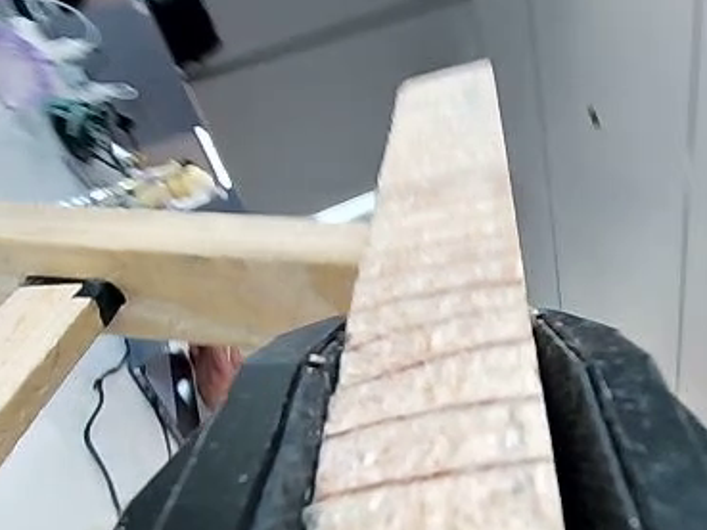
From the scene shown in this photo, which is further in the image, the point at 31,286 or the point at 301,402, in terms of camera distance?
the point at 31,286

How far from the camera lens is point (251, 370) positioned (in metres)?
0.073

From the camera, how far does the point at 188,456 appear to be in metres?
0.064

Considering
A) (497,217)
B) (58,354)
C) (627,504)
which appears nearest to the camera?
(627,504)

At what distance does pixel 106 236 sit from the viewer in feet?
0.514

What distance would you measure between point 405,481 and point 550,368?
0.91 inches

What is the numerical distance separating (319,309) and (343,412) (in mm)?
65

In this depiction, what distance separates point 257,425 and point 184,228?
3.83 inches

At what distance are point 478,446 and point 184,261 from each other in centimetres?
10.2

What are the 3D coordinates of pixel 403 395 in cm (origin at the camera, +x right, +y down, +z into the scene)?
(0.6, 1.6, 7.0)

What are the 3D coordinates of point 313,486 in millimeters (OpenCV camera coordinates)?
(-4, 24, 64)

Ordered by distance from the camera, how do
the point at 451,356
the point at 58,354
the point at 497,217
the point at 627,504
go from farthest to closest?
the point at 58,354, the point at 497,217, the point at 451,356, the point at 627,504

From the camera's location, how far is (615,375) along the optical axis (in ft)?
0.200

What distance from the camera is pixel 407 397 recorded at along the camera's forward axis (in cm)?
7.0

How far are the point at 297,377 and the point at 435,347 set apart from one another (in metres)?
0.018

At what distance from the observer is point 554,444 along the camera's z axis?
0.207 feet

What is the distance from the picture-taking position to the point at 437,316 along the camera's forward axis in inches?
3.14

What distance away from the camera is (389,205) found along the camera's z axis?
106 millimetres

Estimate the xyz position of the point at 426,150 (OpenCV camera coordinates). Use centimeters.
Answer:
(1.6, -2.4, 12.3)

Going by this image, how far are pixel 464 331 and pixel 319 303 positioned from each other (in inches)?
2.42

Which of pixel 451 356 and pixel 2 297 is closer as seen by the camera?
pixel 451 356

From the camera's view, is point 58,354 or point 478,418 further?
point 58,354

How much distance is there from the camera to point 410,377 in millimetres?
72
